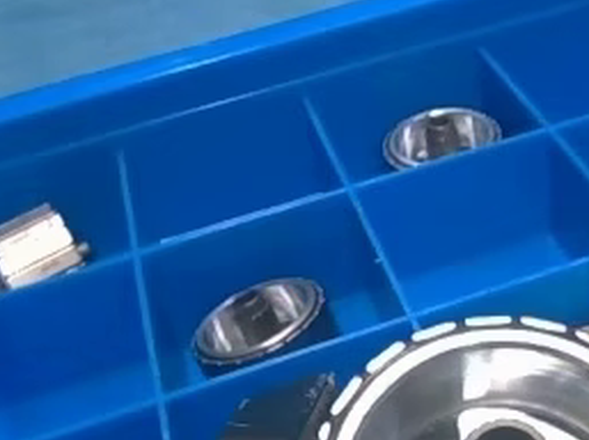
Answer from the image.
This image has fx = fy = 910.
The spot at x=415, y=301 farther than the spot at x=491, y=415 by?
By about 12 centimetres.
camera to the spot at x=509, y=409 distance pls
Roughly 9 centimetres from the viewpoint.
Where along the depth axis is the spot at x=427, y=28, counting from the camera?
I'd say 23 centimetres.
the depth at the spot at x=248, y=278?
About 21 centimetres.
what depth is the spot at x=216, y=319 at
That's 20 centimetres.
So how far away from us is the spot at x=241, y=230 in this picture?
I'd estimate 20 centimetres.
